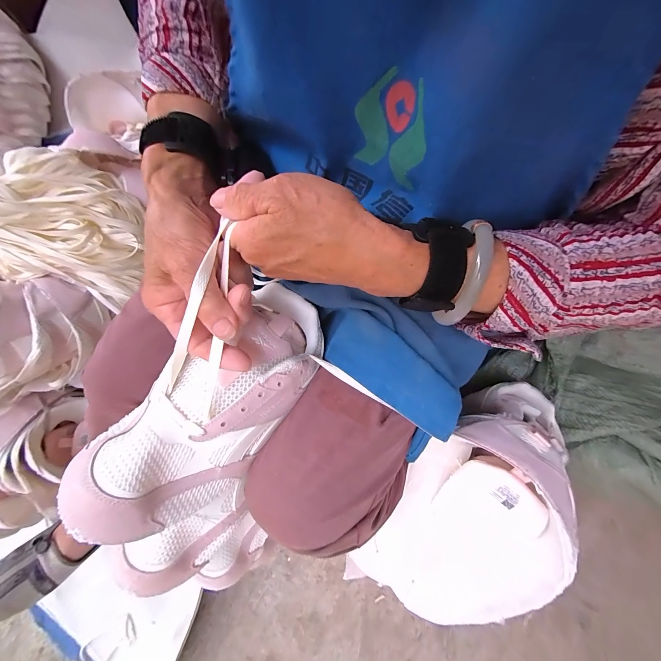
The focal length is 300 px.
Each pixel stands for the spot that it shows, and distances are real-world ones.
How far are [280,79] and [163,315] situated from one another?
6.79 inches

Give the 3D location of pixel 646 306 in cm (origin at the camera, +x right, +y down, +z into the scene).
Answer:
(17.6, -1.3, 16.5)

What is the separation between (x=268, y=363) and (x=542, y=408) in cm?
39.8

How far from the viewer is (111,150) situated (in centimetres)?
43.6

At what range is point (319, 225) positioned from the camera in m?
0.160

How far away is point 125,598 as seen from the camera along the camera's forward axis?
543 mm

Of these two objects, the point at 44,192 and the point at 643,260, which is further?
the point at 44,192

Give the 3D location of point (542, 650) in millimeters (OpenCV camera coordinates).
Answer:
(375, 565, 523)

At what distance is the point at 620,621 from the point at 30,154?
119.6cm

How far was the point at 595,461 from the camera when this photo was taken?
0.447 metres

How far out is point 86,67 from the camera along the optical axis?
34.78 inches

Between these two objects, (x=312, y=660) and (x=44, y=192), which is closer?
(x=44, y=192)

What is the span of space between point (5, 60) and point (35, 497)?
1.013m

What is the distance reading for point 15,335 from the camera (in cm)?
41.1

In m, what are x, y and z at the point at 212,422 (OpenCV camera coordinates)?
(-0.091, 0.071, 0.229)

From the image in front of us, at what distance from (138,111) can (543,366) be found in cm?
79.7

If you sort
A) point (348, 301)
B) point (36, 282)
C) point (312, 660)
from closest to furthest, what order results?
1. point (348, 301)
2. point (36, 282)
3. point (312, 660)

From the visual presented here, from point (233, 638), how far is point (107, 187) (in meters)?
0.810

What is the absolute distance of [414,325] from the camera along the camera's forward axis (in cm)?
26.8

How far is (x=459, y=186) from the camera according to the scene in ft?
0.590

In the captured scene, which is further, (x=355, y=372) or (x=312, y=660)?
(x=312, y=660)

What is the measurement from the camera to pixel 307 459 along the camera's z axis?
0.234 meters

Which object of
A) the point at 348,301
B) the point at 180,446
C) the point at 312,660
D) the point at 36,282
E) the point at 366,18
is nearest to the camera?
the point at 366,18
